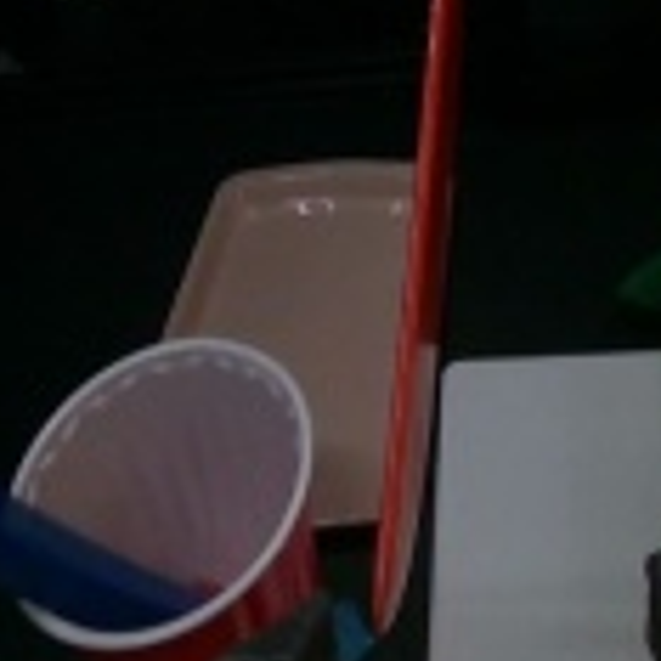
**Question:** Which has the larger distance to the camera, the spot at 8,409 or the spot at 98,618?
**Answer:** the spot at 8,409

**Question:** How far is the spot at 234,161 located from the spot at 612,161?
**Answer:** 24.6cm

**Question:** Does the spot at 234,161 fall at a range of less than 140cm from the camera? (Y/N)
**Answer:** Y

**Question:** Does the camera see the spot at 522,590 from a shorter distance than the spot at 612,161? (Y/N)
**Answer:** Y

**Question:** Report the depth value at the spot at 121,477.
**Answer:** 31.7cm

